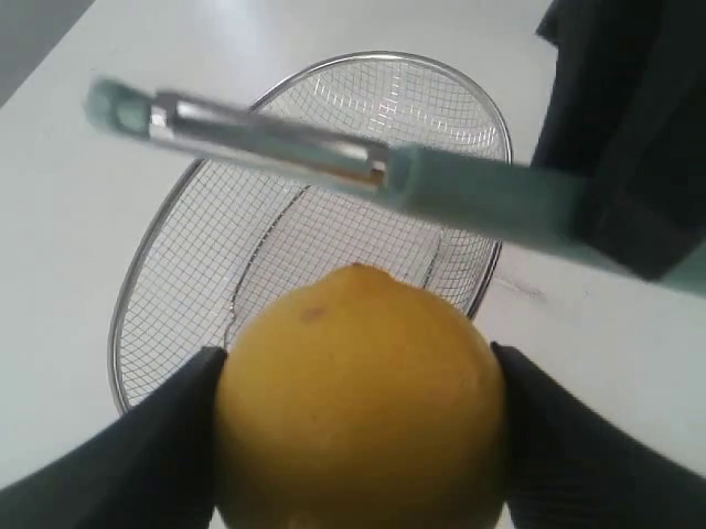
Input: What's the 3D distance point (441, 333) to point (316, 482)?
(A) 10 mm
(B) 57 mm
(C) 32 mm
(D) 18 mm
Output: (C) 32 mm
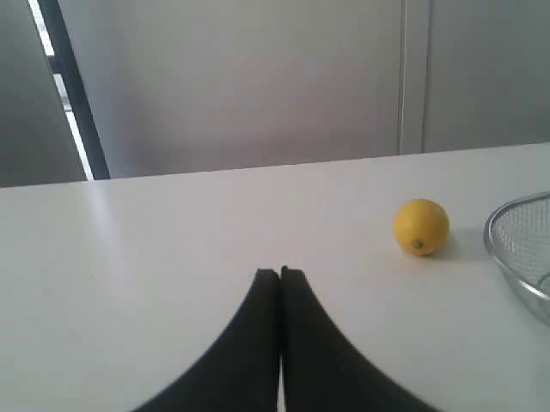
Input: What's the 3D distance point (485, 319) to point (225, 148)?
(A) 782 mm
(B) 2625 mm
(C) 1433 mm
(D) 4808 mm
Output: (A) 782 mm
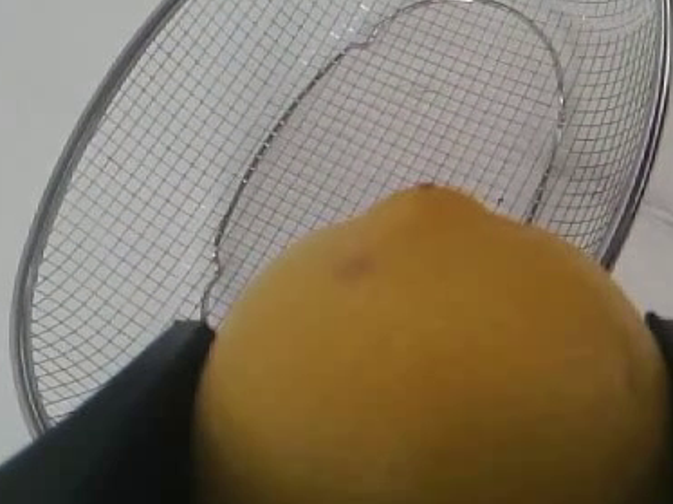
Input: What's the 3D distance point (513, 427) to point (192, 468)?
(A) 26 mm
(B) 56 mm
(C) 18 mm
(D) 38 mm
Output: (D) 38 mm
